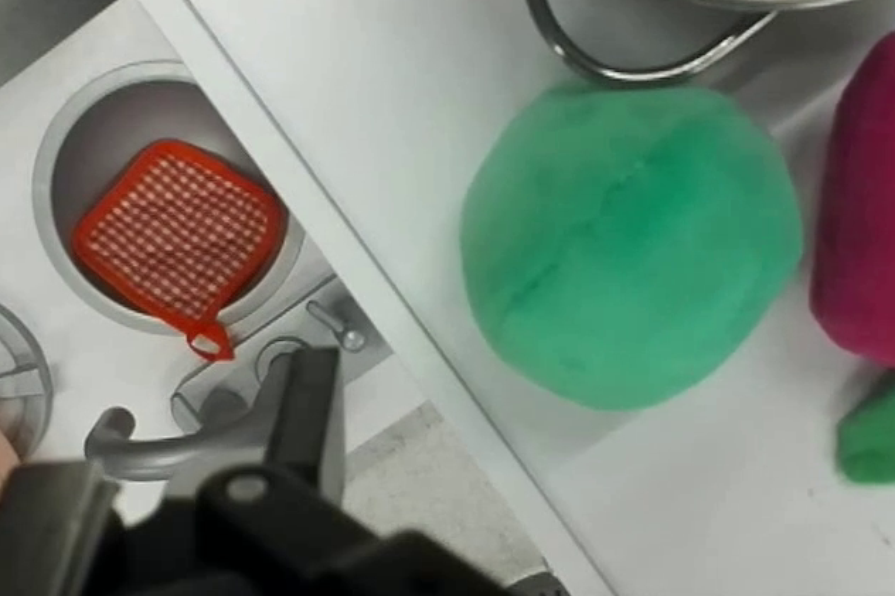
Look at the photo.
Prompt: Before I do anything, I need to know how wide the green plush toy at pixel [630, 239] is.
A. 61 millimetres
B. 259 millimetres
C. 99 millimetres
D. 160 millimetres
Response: A. 61 millimetres

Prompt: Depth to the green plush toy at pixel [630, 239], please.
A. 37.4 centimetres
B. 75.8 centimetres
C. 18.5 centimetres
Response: C. 18.5 centimetres

